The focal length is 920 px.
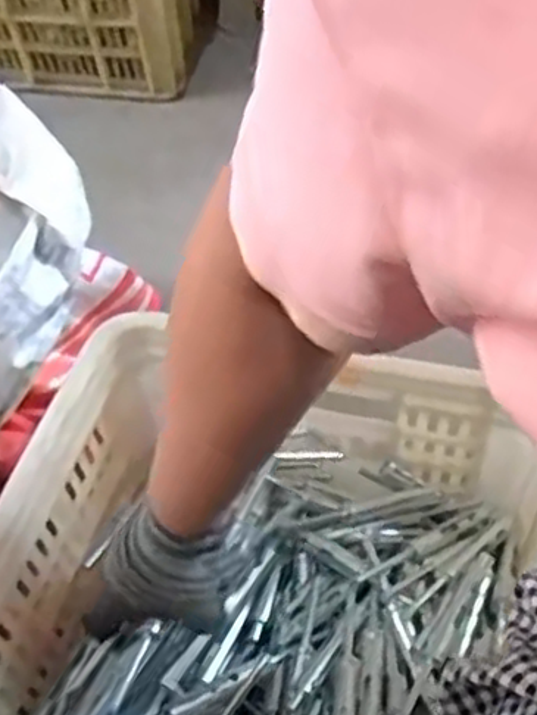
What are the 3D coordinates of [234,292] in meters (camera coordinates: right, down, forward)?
(-0.015, -0.030, 0.470)

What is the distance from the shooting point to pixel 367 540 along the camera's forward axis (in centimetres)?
72.1

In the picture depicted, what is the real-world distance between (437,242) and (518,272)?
3.2cm

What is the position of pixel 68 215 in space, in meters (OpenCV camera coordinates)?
(-0.152, -0.105, 0.779)

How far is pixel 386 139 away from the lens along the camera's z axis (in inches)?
10.49

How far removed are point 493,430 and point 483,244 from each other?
459mm

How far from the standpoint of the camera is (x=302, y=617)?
69.9 cm

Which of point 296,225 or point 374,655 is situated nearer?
point 296,225

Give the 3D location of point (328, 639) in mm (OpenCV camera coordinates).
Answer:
(46, 222, 702)

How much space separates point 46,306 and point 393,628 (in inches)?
13.94

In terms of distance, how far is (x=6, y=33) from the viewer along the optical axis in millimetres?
1315

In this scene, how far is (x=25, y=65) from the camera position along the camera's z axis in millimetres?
1351

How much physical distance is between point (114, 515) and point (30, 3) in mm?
746

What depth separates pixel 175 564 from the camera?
0.597 metres

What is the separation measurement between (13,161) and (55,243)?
0.220 ft

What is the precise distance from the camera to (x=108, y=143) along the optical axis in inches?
52.97

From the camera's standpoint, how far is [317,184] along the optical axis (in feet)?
1.030

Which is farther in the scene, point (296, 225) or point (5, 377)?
point (5, 377)

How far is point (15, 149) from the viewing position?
74.9 cm

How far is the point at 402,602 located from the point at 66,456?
27.1 centimetres
